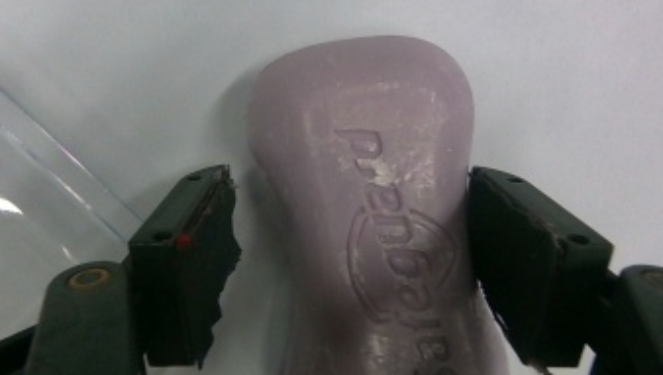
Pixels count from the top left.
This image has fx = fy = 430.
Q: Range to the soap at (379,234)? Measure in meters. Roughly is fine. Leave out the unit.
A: 0.08
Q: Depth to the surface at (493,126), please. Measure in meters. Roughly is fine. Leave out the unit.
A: 0.12
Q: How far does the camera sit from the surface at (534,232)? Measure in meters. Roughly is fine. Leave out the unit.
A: 0.07
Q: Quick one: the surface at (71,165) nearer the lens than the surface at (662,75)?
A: Yep
